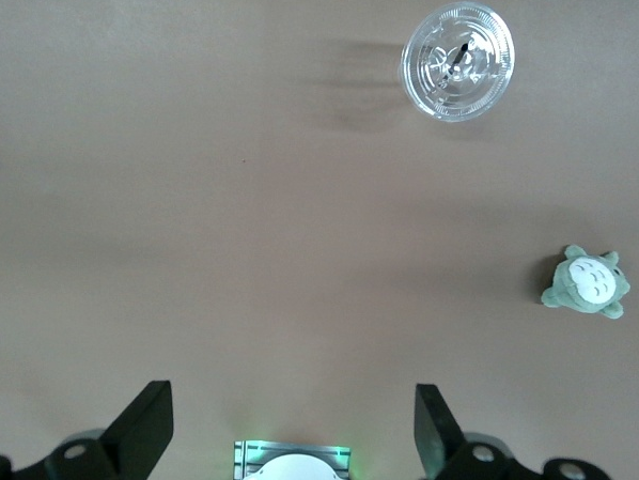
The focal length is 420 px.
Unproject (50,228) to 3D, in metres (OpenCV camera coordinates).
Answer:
(-0.366, -0.016, 0.564)

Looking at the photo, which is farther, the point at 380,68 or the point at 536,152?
the point at 536,152

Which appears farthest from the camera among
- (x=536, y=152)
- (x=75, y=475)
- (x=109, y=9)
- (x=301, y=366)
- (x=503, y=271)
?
(x=301, y=366)

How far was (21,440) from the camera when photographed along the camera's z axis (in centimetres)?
68.6

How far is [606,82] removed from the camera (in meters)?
0.504

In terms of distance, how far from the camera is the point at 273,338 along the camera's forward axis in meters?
0.622

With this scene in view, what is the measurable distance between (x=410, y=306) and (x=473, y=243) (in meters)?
0.128

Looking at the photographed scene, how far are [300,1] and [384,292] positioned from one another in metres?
0.389

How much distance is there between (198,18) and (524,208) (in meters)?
0.477

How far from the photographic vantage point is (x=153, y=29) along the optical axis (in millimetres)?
484

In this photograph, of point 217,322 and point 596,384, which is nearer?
point 217,322

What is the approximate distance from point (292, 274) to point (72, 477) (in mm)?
491

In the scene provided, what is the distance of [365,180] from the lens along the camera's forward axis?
54.4 centimetres

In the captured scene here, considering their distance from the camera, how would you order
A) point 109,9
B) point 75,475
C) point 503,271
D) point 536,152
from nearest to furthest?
point 75,475, point 109,9, point 536,152, point 503,271

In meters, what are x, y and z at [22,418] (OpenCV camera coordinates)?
(-0.482, 0.291, 0.671)

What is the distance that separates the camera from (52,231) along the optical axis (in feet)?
1.855

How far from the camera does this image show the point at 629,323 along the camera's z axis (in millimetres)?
617

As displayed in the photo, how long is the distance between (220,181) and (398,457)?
1.793 ft

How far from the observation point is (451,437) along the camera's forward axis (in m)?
0.113

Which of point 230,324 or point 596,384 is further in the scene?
point 596,384

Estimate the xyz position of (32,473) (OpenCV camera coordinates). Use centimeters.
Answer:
(-7.3, 6.0, 10.5)

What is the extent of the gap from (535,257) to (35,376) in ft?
2.549

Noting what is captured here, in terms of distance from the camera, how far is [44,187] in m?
0.545
